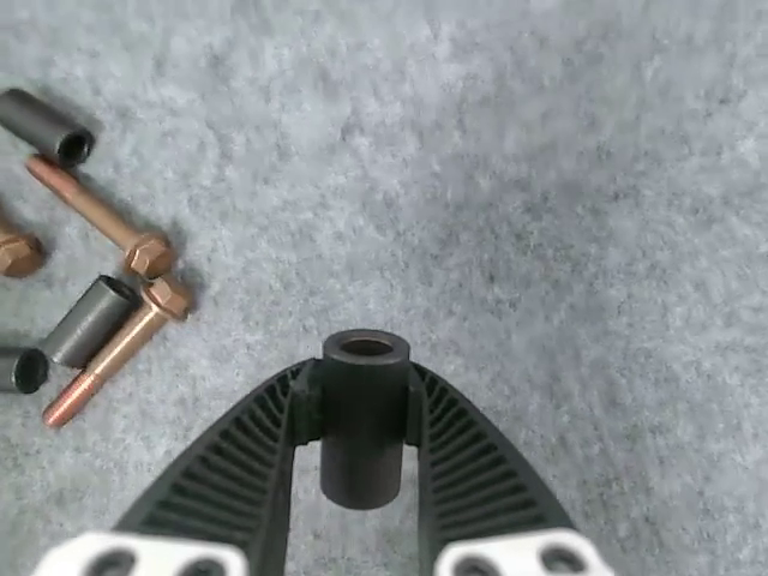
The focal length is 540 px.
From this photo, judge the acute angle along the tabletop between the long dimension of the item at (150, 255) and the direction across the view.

41°

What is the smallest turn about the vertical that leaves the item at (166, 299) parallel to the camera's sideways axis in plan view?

40°

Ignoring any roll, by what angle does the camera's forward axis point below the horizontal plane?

83°

